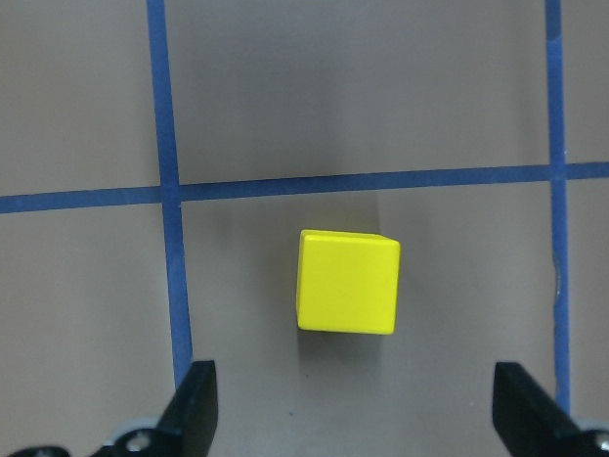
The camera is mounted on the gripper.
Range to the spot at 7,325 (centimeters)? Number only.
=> 28.6
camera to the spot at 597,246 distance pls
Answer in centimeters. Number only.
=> 29.4
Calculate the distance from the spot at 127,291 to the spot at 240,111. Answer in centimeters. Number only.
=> 13.2
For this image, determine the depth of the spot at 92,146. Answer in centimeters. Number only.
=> 27.8
